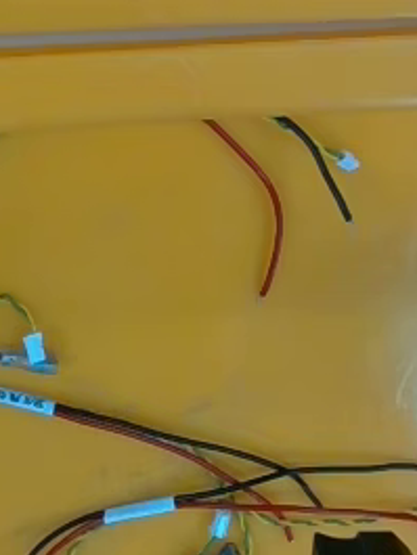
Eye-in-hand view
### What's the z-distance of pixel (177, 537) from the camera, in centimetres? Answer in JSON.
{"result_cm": 29.3}

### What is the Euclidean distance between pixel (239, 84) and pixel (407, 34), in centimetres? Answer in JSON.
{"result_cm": 3.4}

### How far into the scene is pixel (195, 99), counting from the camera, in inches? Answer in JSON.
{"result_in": 6.2}

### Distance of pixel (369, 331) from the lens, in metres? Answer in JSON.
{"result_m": 0.264}

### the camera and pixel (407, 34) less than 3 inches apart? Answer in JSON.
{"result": false}

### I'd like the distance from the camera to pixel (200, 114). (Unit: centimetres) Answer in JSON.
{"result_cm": 15.9}

